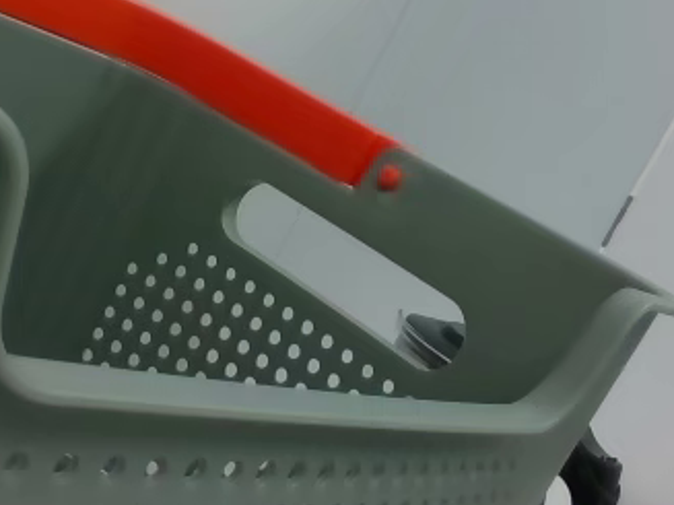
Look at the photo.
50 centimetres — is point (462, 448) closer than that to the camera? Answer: Yep.
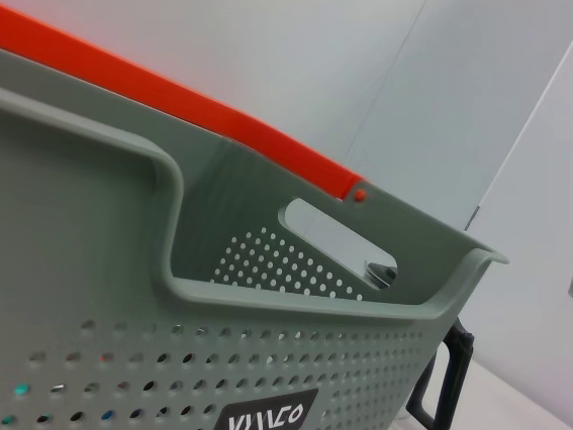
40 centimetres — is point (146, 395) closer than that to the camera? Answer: Yep.
